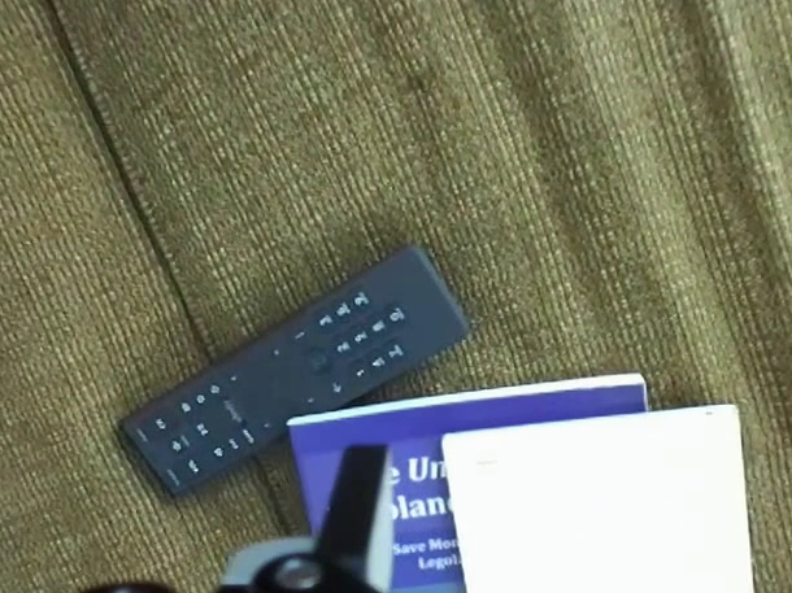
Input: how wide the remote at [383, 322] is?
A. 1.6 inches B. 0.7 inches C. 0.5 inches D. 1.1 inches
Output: A.
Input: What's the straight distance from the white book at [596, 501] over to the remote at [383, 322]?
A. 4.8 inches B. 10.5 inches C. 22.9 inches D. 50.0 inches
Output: A.
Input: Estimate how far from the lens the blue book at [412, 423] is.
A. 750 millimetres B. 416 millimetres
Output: B.
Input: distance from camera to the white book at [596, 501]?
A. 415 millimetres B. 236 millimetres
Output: A.
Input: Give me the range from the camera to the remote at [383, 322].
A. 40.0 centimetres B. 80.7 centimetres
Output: A.
